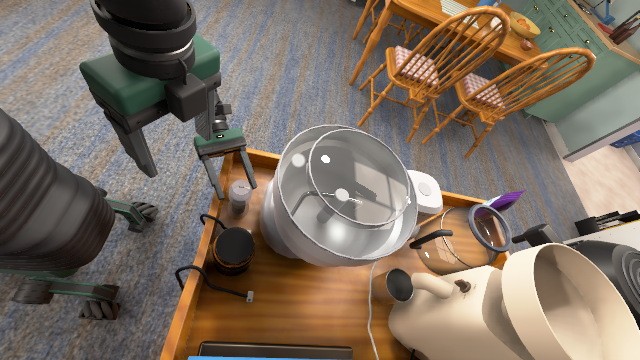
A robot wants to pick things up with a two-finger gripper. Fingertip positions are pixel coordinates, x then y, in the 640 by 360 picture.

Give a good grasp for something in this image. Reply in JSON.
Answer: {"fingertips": [[211, 248], [254, 252]]}

